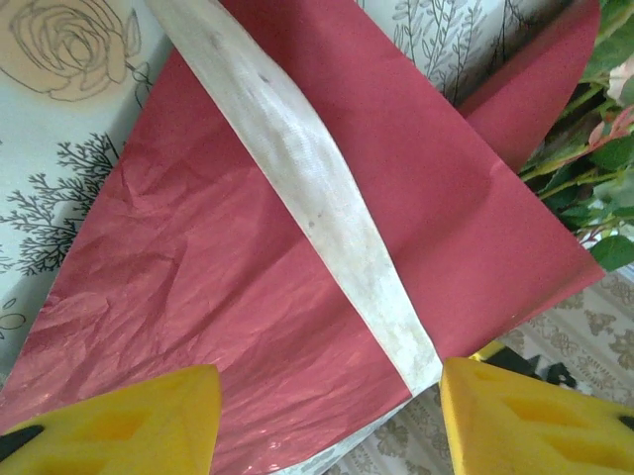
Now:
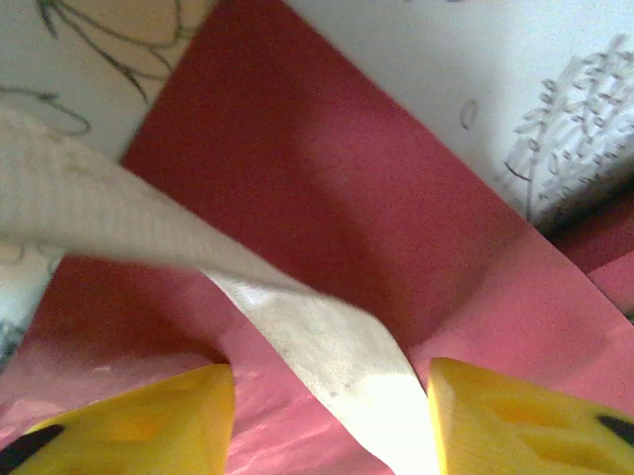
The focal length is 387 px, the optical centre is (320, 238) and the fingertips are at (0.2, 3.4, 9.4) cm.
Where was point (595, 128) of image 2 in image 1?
[444, 21]
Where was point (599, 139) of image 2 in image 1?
[450, 31]
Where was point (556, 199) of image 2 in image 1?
[437, 82]
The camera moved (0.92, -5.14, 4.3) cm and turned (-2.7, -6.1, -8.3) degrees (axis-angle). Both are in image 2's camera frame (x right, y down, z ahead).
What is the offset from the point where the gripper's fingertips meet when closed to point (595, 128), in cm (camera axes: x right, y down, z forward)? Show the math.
Same point in image 1: (444, 21)
Lens distortion: small
Corrected for the turn = (444, 21) rotated by (2.7, 6.1, 8.3) degrees = (530, 11)
Parallax in y = 11 - 128 = -117 px
Pixels from centre = 11 - 238 = -227 px
Depth = (focal length × move down - pixels from centre × move ahead) / parallax = (387 × (-5.14) - (-227) × 4.3) / (-117) = (-1989.18 - (-976.1)) / (-117) = -1013.08 / (-117) = 8.7 cm
Right of the camera = (x - centre x) × depth / focal length = (595 - 320) × 8.7 / 387 = 6.2 cm
Down from the camera = (y - centre y) × depth / focal length = (128 - 238) × 8.7 / 387 = -2.5 cm
Offset = (right, down, depth) - fingertips = (6.2, -2.5, 8.7) - (0.2, 3.4, 9.4) = (6.0, -5.9, -0.7) cm
Would the fingertips close on that exact spot? no
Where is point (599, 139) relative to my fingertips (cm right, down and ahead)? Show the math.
Same point in image 1: (450, 31)
Lens distortion: small
Corrected for the turn = (450, 31) rotated by (2.7, 6.1, 8.3) degrees = (535, 22)
Parallax in y = 22 - 139 = -117 px
Pixels from centre = 22 - 238 = -216 px
Depth = (focal length × move down - pixels from centre × move ahead) / parallax = (387 × (-5.14) - (-216) × 4.3) / (-117) = (-1989.18 - (-928.8)) / (-117) = -1060.38 / (-117) = 9.1 cm
Right of the camera = (x - centre x) × depth / focal length = (599 - 320) × 9.1 / 387 = 6.6 cm
Down from the camera = (y - centre y) × depth / focal length = (139 - 238) × 9.1 / 387 = -2.3 cm
Offset = (right, down, depth) - fingertips = (6.6, -2.3, 9.1) - (0.2, 3.4, 9.4) = (6.4, -5.7, -0.3) cm
Would the fingertips close on that exact spot? no
